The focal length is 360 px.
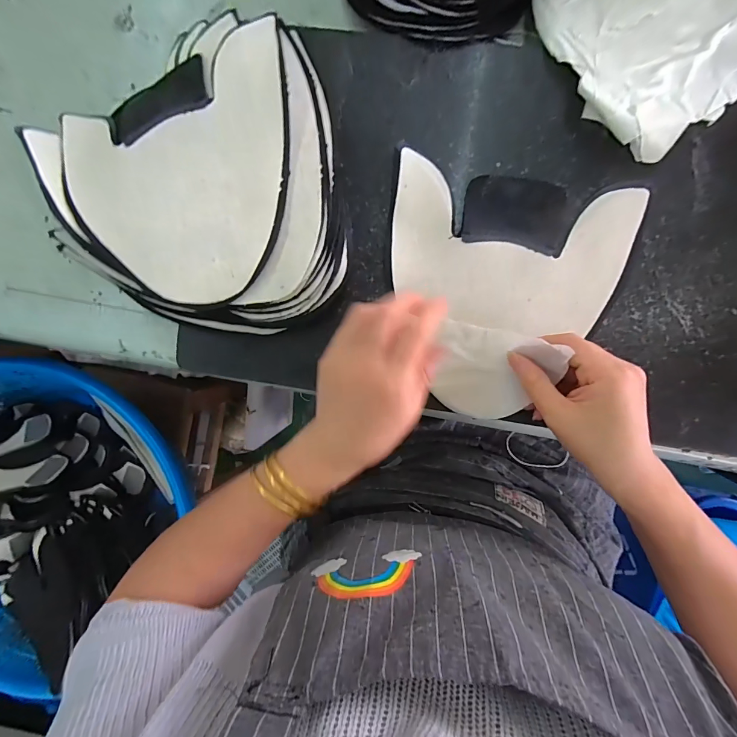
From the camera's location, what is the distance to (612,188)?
287 mm

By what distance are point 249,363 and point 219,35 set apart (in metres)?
0.256

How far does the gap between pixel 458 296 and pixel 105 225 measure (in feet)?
0.920

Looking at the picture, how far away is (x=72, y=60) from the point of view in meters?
0.348

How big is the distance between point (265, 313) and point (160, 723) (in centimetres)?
23.5

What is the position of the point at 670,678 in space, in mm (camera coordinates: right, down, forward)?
(148, 151, 177)

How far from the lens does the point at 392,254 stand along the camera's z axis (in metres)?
0.299

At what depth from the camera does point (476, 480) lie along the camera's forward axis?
380 mm

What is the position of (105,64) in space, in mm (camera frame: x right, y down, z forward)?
(-251, -291, 345)

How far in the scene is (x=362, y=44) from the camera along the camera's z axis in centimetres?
29.9

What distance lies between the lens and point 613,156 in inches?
11.15

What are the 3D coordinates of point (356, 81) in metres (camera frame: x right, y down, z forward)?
(-0.009, -0.238, 0.300)

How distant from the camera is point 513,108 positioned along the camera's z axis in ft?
0.960

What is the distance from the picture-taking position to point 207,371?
1.070 ft

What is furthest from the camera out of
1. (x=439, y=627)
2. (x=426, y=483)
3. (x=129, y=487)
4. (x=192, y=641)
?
(x=129, y=487)

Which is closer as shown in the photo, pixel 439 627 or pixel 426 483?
pixel 439 627

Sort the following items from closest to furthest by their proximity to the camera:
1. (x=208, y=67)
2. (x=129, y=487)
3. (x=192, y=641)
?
(x=192, y=641) < (x=208, y=67) < (x=129, y=487)

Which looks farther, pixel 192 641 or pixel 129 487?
pixel 129 487

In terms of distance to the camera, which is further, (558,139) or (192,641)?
(558,139)

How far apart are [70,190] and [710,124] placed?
0.493 metres

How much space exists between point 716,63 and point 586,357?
256mm

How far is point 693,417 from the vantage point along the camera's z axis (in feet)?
0.954

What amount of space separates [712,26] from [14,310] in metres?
0.650
